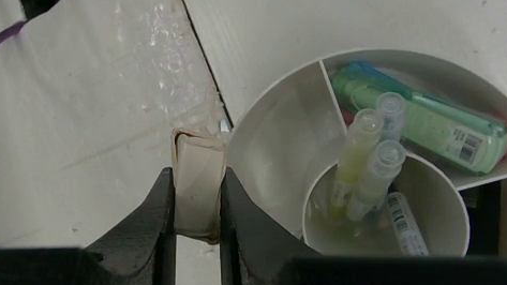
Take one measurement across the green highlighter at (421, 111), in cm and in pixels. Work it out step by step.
Physical size ≈ 2.3 cm
Edge pixels: (409, 141), (428, 95)
Size in pixels = √((428 - 409)² + (141 - 95)²) = 50 px
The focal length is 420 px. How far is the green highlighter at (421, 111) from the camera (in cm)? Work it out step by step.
Distance = focal length · physical size / size in pixels = 420 · 2.3 / 50 = 19.3 cm
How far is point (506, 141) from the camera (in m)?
0.17
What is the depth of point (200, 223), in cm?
12.9
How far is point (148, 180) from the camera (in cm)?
31.3
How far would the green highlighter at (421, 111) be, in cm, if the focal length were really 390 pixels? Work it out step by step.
Distance = focal length · physical size / size in pixels = 390 · 2.3 / 50 = 17.9 cm
